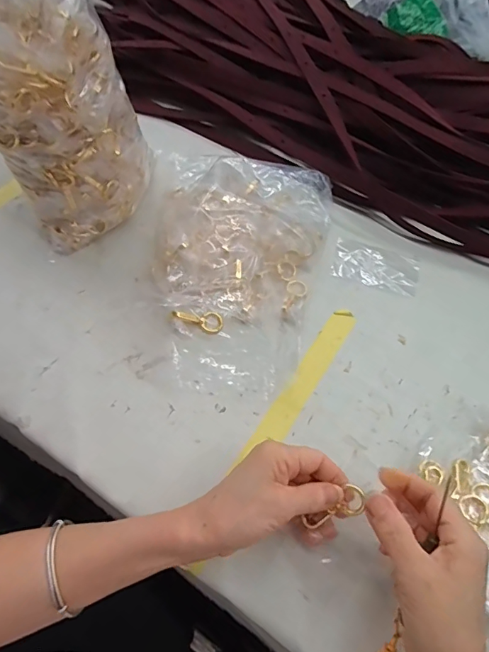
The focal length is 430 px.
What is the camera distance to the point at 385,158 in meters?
0.511

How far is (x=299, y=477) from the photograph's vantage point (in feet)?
1.038

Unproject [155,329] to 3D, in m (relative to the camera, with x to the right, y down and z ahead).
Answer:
(-0.084, 0.004, 0.409)

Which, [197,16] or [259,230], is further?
[197,16]

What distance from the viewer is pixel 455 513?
27.4cm

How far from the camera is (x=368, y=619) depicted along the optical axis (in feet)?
1.024

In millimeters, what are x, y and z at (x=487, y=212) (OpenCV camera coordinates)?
(279, -130, 497)

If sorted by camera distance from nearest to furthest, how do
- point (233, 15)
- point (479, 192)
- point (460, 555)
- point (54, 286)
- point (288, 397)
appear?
1. point (460, 555)
2. point (288, 397)
3. point (54, 286)
4. point (479, 192)
5. point (233, 15)

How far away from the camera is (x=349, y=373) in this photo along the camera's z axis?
1.332 ft

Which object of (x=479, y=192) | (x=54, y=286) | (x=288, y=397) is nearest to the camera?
(x=288, y=397)

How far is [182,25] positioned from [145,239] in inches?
12.65

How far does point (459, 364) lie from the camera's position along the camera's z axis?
41.6cm

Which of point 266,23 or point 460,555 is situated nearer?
point 460,555

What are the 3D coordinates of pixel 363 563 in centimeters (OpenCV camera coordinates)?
(8.9, 17.7, 32.3)

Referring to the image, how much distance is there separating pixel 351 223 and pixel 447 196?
0.401 ft

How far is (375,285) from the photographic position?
45.4 centimetres

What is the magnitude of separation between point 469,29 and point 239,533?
644 millimetres

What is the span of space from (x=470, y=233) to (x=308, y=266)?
0.190 meters

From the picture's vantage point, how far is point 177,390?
0.387 metres

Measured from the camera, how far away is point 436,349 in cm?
42.2

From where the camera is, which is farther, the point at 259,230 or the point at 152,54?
the point at 152,54

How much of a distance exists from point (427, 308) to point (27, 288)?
401 millimetres

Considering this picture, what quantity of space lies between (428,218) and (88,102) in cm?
37.4
